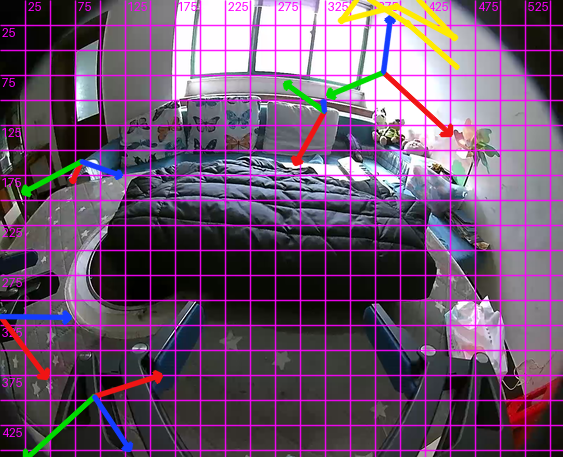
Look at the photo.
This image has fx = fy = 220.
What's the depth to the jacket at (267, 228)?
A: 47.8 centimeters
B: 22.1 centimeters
B
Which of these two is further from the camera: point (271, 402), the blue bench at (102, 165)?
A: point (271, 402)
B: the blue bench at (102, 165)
B
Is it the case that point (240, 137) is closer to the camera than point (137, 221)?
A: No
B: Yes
A
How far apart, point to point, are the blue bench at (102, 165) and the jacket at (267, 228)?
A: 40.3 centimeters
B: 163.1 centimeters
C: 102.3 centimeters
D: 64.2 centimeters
B
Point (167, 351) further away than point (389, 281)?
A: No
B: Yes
A
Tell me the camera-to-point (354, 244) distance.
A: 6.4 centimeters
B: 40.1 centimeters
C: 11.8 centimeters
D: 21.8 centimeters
D
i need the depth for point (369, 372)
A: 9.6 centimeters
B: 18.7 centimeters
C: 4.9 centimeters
B
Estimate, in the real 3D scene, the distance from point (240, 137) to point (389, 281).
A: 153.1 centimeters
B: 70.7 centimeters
A
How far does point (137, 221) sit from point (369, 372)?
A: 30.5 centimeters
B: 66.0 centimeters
A
